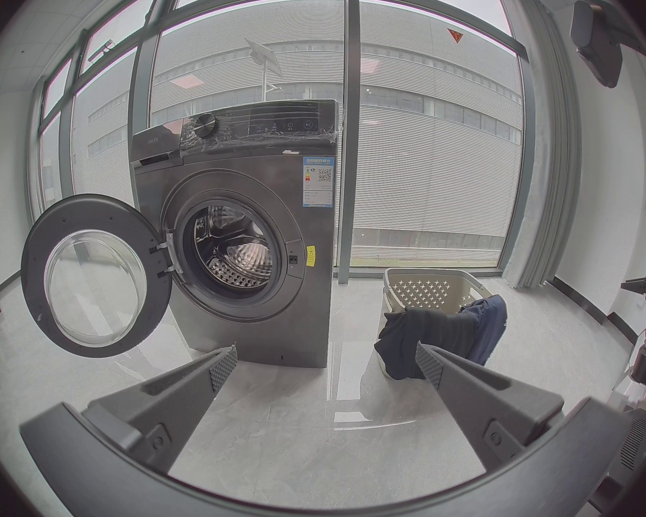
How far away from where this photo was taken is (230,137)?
13.64 inches

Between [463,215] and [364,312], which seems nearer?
[364,312]

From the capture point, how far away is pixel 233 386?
578 mm

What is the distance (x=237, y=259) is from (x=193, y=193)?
0.411m

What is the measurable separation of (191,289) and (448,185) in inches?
60.19

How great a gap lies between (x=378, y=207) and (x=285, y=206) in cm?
91.4

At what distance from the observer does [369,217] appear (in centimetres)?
121.8

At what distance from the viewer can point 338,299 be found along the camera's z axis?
3.607 ft

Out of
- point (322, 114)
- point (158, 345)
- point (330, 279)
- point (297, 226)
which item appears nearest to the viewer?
point (322, 114)

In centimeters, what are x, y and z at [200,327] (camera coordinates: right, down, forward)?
(-44.8, 25.6, 60.7)

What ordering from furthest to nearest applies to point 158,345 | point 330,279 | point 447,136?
point 447,136 → point 158,345 → point 330,279

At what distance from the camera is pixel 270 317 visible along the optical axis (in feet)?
1.841

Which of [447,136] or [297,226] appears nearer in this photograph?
[297,226]

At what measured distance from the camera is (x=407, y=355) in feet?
1.554

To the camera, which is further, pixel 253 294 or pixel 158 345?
pixel 158 345

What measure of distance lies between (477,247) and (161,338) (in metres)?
2.191

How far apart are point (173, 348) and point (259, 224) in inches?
29.68

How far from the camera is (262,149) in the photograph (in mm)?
363

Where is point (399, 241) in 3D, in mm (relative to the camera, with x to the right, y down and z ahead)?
(539, -121, 1288)

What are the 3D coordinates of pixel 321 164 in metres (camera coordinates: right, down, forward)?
(-0.003, -0.198, 0.378)

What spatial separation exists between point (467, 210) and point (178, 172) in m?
1.656

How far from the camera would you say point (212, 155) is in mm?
367

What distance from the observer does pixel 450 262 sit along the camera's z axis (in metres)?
1.368
